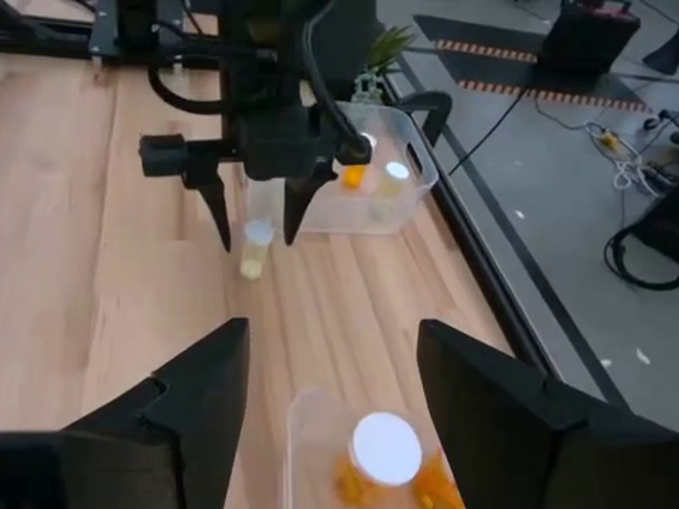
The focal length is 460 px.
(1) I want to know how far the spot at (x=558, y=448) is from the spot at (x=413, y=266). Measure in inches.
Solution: 17.4
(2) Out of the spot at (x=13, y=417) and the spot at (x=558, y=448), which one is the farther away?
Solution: spot at (x=13, y=417)
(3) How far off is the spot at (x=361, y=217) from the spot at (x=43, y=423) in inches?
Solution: 13.3
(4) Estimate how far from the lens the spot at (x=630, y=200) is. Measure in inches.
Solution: 96.8
